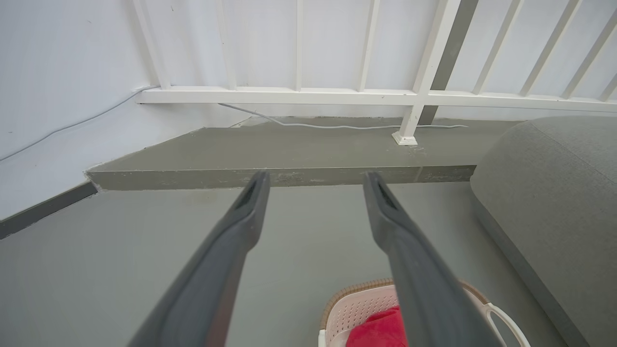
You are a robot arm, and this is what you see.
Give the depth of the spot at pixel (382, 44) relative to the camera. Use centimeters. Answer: approx. 87.6 centimeters
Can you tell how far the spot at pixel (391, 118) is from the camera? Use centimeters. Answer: approx. 101.0 centimeters
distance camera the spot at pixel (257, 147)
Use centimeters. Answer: approx. 80.1 centimeters
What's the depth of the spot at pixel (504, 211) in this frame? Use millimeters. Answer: approx. 527 millimeters
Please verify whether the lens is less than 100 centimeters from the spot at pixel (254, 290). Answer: yes
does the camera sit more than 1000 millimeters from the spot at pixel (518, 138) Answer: no
